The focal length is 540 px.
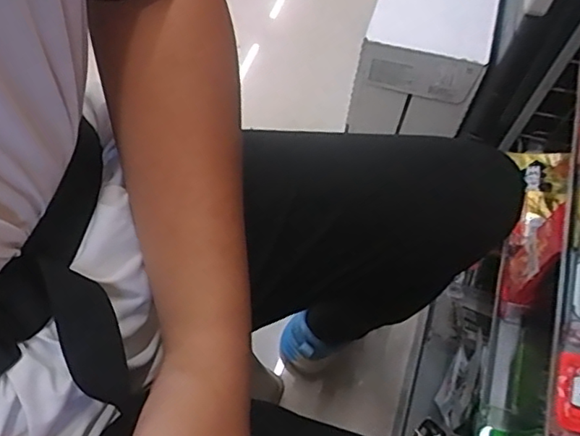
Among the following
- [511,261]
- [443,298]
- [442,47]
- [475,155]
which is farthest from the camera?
[443,298]

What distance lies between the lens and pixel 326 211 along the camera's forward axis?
62.9 centimetres

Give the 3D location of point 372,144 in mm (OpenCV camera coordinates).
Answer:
(80, -75, 563)

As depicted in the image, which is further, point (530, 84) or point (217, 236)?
point (530, 84)

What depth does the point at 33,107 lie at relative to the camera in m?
0.23

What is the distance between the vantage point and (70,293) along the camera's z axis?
0.27 metres

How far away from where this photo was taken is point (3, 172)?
23.1 centimetres

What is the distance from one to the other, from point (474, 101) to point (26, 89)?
2.695 ft

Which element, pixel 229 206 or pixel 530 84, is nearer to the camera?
pixel 229 206

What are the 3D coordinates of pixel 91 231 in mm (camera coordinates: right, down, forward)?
(-117, 8, 305)

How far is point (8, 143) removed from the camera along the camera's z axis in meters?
0.23

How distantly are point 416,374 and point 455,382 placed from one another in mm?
169

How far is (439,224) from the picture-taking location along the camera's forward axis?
0.58 m

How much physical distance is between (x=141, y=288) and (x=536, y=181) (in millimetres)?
687

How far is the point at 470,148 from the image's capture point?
55.9 centimetres

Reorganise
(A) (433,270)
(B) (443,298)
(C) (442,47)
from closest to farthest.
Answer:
(A) (433,270) < (C) (442,47) < (B) (443,298)

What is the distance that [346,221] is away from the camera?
0.63 m

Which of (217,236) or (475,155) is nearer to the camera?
(217,236)

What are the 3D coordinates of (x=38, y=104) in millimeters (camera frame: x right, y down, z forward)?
(-117, -53, 236)

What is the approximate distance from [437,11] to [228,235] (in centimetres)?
76.3

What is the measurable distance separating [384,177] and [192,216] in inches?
13.08

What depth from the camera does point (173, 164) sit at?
296 millimetres

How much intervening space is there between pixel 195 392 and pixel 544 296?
51.2 centimetres
